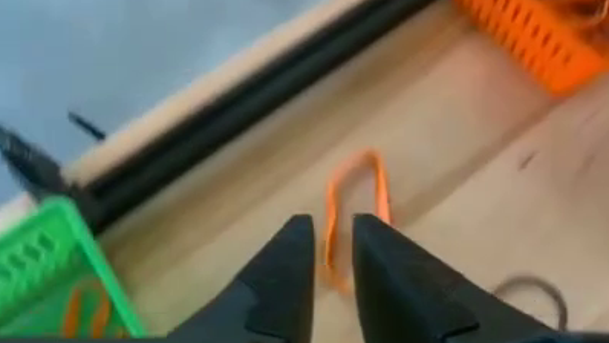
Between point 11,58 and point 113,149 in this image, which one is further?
point 11,58

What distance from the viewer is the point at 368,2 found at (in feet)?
0.92

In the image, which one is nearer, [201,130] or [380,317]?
[380,317]

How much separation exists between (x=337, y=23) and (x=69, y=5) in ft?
4.40

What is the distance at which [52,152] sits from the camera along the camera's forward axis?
47.58 inches

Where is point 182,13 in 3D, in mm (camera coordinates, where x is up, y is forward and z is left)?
(439, 1347, 337)

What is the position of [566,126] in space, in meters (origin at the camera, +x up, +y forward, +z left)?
(0.025, 0.275, -0.145)

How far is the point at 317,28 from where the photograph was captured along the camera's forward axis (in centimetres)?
27.6

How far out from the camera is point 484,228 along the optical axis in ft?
0.84

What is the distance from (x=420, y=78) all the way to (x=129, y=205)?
0.575 ft

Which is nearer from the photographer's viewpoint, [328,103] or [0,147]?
[0,147]

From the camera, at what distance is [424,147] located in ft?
0.89

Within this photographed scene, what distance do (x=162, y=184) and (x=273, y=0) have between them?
3.930 ft

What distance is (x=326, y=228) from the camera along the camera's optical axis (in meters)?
0.25

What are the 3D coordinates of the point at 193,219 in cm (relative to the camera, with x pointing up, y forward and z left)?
(-2.5, 25.8, 5.8)

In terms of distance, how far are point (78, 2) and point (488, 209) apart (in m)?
1.42

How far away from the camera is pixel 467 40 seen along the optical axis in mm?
296

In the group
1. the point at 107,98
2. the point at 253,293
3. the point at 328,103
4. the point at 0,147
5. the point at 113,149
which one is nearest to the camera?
the point at 253,293

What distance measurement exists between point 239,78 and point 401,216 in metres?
0.11

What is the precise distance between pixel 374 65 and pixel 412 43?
0.03 metres

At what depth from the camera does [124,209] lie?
9.89 inches

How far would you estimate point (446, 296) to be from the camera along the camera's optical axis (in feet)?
0.23

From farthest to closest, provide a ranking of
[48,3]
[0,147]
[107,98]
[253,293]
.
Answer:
1. [48,3]
2. [107,98]
3. [0,147]
4. [253,293]
